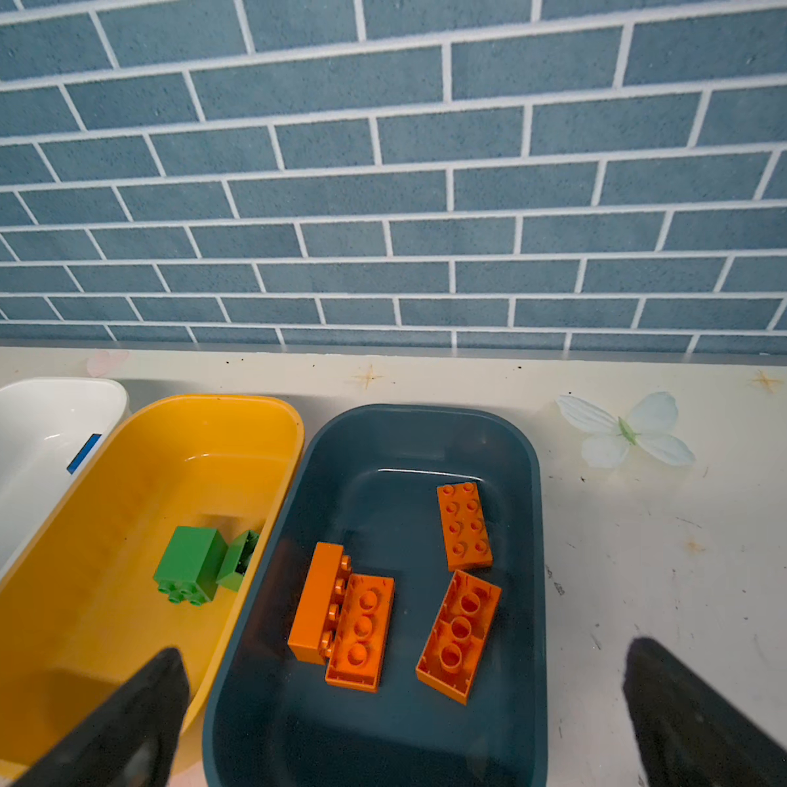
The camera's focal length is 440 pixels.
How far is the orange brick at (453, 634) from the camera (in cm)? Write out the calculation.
True span ≈ 3.2 cm
Edge pixels: (433, 626), (484, 646)
Apparent span = sqrt((484 - 433)^2 + (646 - 626)^2) = 55 px
Depth = focal length * true span / apparent span = 440 * 3.2 / 55 = 25.6 cm
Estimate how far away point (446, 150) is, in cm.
37.5
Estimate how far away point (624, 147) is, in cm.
35.3
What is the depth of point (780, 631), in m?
0.276
